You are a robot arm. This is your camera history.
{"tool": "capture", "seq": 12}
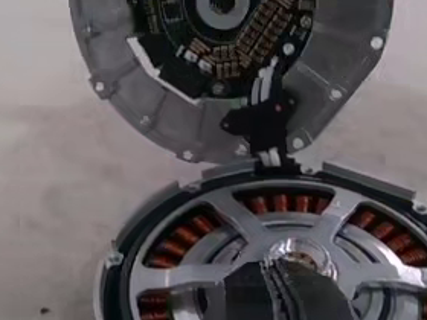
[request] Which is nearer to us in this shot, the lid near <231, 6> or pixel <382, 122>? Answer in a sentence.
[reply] In the depth comparison of the lid near <231, 6> and pixel <382, 122>, the closer one is the lid near <231, 6>.
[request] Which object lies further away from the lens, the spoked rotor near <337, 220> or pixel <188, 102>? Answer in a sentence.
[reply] Comparing pixel <188, 102> and the spoked rotor near <337, 220>, the more distant object is pixel <188, 102>.
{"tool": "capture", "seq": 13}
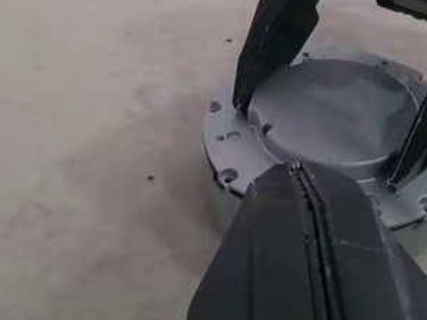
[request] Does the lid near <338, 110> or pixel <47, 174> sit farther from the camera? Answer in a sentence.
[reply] Seen from the camera, of the lid near <338, 110> and pixel <47, 174> the further one is pixel <47, 174>.
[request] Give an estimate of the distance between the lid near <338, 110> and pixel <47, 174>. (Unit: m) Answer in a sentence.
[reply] The estimated distance from pixel <47, 174> to the lid near <338, 110> is 0.109 m.
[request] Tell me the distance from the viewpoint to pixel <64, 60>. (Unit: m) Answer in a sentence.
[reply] In this image, the depth of pixel <64, 60> is roughly 0.266 m.
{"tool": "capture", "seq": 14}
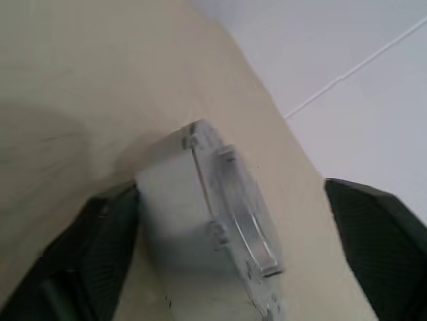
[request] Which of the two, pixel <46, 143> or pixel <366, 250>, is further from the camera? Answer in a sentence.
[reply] Looking at pixel <46, 143> and pixel <366, 250>, the one further back is pixel <46, 143>.
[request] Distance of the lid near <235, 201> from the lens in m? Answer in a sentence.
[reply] The image puts the lid near <235, 201> at a depth of 0.086 m.
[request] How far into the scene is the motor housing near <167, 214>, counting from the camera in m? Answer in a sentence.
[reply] Relative to the camera, the motor housing near <167, 214> sits at a depth of 0.089 m.
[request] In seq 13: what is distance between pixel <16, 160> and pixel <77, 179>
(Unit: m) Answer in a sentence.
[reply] The Euclidean distance from pixel <16, 160> to pixel <77, 179> measures 0.028 m.
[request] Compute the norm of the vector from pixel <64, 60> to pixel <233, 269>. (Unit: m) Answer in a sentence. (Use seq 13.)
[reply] The straight-line distance between pixel <64, 60> and pixel <233, 269> is 0.217 m.
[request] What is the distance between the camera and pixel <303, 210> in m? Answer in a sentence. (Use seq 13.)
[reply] The camera is separated from pixel <303, 210> by 0.076 m.
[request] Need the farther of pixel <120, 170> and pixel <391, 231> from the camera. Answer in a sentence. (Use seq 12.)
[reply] Seen from the camera, of pixel <120, 170> and pixel <391, 231> the further one is pixel <120, 170>.
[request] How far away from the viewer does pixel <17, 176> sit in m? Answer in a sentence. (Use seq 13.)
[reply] Pixel <17, 176> has a depth from the camera of 0.214 m.
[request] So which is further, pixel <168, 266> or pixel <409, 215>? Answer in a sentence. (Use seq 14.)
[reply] Comparing pixel <409, 215> and pixel <168, 266>, the more distant object is pixel <168, 266>.
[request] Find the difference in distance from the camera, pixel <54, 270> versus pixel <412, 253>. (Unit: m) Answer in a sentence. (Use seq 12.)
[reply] The range offset of pixel <54, 270> beyond pixel <412, 253> is 0.039 m.
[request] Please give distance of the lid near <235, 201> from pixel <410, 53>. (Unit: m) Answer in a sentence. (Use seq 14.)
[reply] The direct distance between the lid near <235, 201> and pixel <410, 53> works out to 0.655 m.
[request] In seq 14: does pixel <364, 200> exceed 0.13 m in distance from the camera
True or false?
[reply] false
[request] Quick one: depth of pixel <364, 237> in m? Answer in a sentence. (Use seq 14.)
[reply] Seen from the camera, pixel <364, 237> lies at a depth of 0.078 m.
